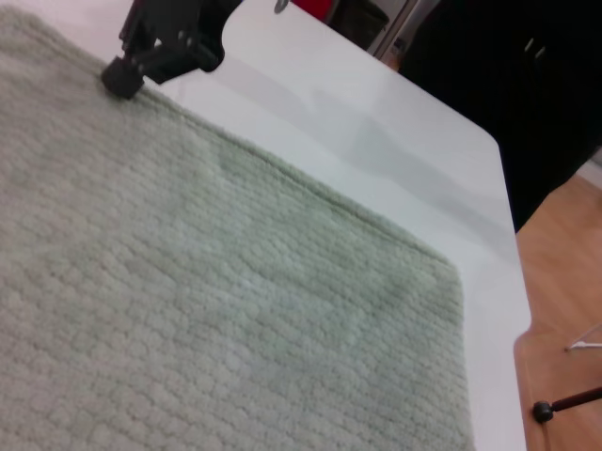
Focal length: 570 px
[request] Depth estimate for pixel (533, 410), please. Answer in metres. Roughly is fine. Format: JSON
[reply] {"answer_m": 1.6}
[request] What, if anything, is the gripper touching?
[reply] The edge of a pale green cloth
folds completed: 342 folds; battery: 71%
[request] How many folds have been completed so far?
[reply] 342 folds have been completed so far.
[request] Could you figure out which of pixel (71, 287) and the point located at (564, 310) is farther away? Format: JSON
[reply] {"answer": "point located at (564, 310)"}
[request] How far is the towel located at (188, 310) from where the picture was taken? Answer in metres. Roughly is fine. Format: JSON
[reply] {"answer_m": 0.3}
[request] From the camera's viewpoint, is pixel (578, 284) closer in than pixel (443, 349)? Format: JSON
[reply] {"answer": false}
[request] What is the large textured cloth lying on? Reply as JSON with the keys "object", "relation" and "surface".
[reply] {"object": "cloth", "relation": "on", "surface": "white table"}
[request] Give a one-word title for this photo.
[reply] Tabletop
